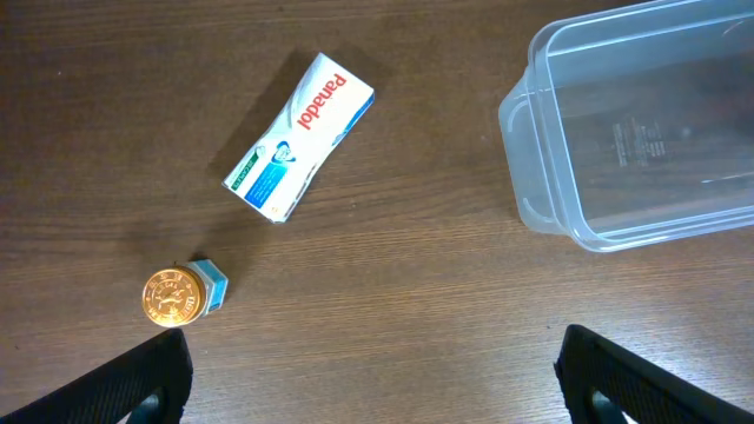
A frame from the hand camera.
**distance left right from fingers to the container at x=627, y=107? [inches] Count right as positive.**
8

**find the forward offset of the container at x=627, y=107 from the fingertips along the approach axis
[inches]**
10

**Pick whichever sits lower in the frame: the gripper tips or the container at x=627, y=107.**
the gripper tips

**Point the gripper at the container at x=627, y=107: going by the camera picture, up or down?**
up

